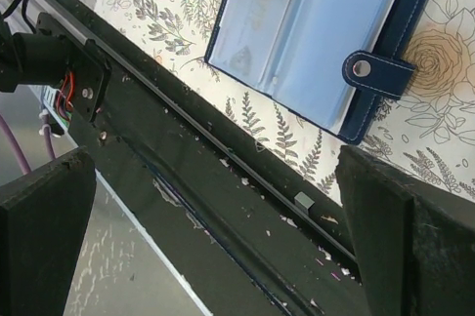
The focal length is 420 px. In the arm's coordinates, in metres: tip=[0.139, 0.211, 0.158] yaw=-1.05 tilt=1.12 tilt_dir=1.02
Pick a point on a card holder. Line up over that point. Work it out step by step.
Card holder: at (310, 52)
Going straight down, the gripper lands at: (394, 136)
Offset right in the image ≈ -0.047 m
Offset up in the image ≈ 0.056 m
Image right, in the arm's axes = (cos(yaw), sin(yaw)) = (cos(-1.05), sin(-1.05)) = (0.498, -0.867)
Image up, in the arm's axes = (-sin(yaw), cos(yaw)) = (0.867, 0.498)
Move = offset right × image right + offset up × image up = -0.047 × (0.498, -0.867) + 0.056 × (0.867, 0.498) = (0.025, 0.069) m
New position = tip + move = (0.139, 0.211) + (0.025, 0.069) = (0.164, 0.280) m
Length of the move = √(0.025² + 0.069²) = 0.073 m
Lined up before the move (within 0.02 m)? 0.073 ≥ 0.02, so no
